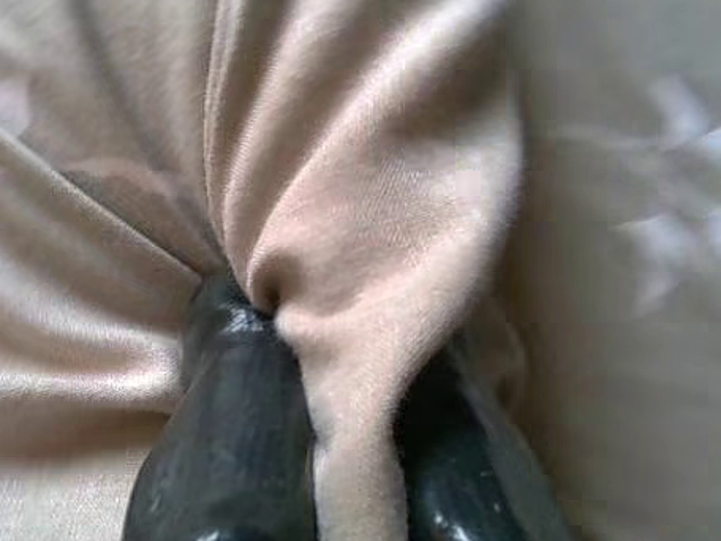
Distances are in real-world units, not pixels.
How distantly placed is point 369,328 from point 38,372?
53 millimetres

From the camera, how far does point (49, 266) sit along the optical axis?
0.295 feet

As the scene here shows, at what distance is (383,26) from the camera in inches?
2.78

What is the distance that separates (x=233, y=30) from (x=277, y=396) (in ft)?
0.14

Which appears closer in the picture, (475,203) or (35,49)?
(475,203)

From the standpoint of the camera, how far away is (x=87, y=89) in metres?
0.09

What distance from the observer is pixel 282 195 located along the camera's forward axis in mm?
72

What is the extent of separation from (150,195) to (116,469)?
0.130 feet

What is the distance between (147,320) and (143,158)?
24 millimetres

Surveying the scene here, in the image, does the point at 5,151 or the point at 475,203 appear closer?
the point at 475,203

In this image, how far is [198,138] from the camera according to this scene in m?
0.09

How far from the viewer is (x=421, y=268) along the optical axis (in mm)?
62

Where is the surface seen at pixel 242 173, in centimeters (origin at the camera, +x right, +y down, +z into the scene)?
(-1.4, -1.2, 7.5)

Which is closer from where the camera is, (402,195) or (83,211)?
(402,195)

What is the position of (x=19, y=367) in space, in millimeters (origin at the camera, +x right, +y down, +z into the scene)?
(-48, 14, 85)

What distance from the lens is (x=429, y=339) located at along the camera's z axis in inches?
2.34

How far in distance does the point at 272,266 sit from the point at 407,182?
17 mm

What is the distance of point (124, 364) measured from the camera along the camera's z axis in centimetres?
8.9

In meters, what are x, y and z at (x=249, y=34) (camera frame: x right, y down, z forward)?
(-0.013, -0.027, 0.072)

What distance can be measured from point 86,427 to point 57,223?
3.0 centimetres

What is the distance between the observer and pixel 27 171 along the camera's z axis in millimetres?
88
